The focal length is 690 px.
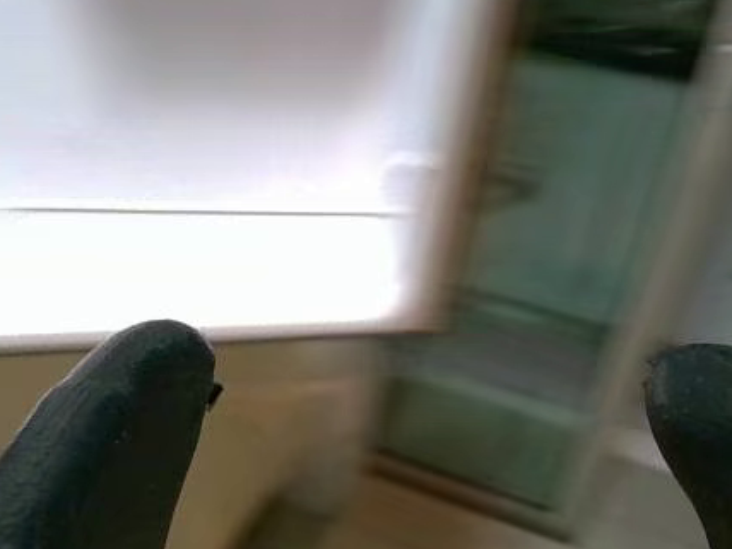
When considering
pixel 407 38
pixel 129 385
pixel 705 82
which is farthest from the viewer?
pixel 705 82

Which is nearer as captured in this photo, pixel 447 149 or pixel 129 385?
pixel 129 385

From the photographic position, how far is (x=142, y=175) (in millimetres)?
347

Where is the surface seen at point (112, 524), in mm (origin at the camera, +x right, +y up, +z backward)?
(-25, -25, -68)

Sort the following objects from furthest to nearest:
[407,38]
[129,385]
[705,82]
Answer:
[705,82] > [407,38] > [129,385]

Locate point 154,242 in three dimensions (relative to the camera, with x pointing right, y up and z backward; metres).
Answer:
(-0.107, 0.016, -0.355)

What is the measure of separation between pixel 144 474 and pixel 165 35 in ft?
0.947

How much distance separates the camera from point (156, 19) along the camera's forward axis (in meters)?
0.320

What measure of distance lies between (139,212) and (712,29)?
2.531 feet

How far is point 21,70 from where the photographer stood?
0.314m

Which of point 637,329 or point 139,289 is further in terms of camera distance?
point 637,329

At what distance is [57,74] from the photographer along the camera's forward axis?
319mm

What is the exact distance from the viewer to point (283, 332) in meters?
0.338

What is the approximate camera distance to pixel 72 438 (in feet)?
0.217

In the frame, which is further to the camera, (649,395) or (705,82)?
(705,82)

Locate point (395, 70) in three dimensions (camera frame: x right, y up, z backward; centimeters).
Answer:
(1.4, 9.3, -32.0)

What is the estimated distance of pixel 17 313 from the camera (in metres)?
0.308

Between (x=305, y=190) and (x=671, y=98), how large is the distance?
2.415ft

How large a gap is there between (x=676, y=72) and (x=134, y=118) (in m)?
0.806

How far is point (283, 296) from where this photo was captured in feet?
1.131

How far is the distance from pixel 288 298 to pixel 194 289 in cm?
4.6

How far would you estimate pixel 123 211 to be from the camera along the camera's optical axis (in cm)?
34.9
